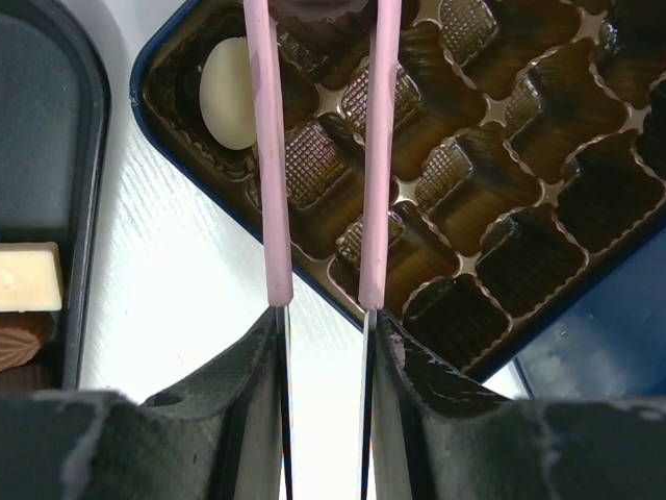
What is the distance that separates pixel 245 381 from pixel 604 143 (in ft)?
0.619

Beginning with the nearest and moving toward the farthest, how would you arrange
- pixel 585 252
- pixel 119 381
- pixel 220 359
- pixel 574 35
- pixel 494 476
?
1. pixel 494 476
2. pixel 220 359
3. pixel 574 35
4. pixel 585 252
5. pixel 119 381

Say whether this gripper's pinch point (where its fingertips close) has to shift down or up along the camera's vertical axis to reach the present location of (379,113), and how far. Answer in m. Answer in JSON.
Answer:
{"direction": "up", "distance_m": 0.051}

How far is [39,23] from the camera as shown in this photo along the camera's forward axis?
160 mm

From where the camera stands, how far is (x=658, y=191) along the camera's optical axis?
19.0cm

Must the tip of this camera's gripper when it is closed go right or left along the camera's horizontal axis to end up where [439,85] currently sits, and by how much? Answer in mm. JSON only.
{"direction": "right", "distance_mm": 42}

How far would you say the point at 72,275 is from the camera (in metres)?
0.179

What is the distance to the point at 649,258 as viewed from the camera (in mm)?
265

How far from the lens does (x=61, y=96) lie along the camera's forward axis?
173 millimetres

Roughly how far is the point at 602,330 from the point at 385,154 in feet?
0.797

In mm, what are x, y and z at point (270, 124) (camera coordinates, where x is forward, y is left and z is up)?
(104, 15, 29)

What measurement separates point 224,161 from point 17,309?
11.3 cm

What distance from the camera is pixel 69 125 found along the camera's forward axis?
0.177m

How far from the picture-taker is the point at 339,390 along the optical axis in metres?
0.258

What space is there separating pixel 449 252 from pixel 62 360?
18.0cm

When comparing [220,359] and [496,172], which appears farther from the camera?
[496,172]

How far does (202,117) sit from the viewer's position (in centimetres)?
16.7

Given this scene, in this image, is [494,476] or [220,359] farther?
[220,359]

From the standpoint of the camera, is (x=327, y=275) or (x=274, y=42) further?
(x=327, y=275)

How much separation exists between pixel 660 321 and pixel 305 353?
230 millimetres

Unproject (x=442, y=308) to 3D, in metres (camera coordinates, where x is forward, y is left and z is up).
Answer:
(0.224, -0.055, -0.029)

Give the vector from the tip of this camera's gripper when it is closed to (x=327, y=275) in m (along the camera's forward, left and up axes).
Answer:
(0.017, 0.000, 0.010)

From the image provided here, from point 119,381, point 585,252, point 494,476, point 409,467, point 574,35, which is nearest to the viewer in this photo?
point 494,476

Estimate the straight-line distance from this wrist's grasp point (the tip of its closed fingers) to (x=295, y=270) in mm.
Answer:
22

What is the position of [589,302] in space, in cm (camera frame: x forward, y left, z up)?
(26.8, -15.4, -3.2)

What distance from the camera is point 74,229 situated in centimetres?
18.9

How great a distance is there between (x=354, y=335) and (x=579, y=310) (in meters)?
0.139
